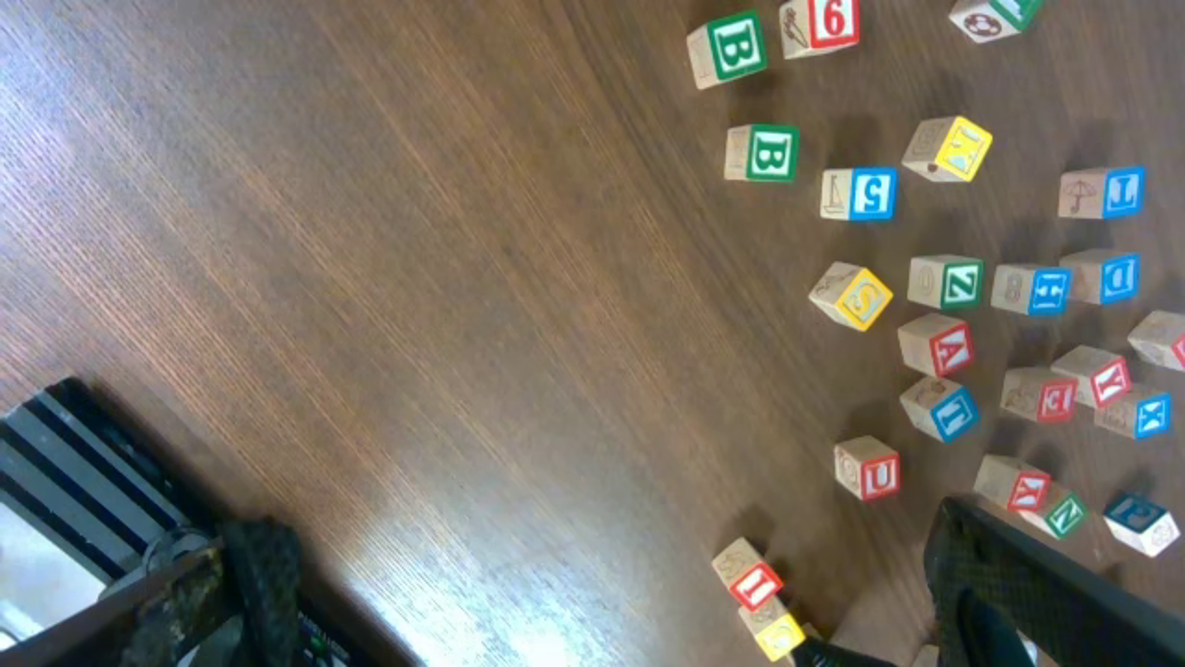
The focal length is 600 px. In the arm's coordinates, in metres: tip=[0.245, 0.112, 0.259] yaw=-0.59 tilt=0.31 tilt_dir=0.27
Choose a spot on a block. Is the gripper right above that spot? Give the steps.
Block: pixel (848, 295)
Where the gripper would land: (499, 290)
Gap right in the picture ≈ 0.212 m
Gap up in the picture ≈ -0.004 m
Picture right, in the arm's axes = (cos(yaw), sin(yaw)) = (cos(-0.59), sin(-0.59)) = (0.831, -0.556)
Picture up, in the arm's axes = (-sin(yaw), cos(yaw)) = (0.556, 0.831)
Move = gap right * picture right + gap up * picture up = 0.212 * (0.831, -0.556) + (-0.004) * (0.556, 0.831) = (0.174, -0.121) m
New position = tip + move = (0.245, 0.112) + (0.174, -0.121) = (0.419, -0.009) m
Length of the move = sqrt(0.174^2 + (-0.121)^2) = 0.212 m
Lined up (within 0.02 m)? 0.212 >= 0.02, so no
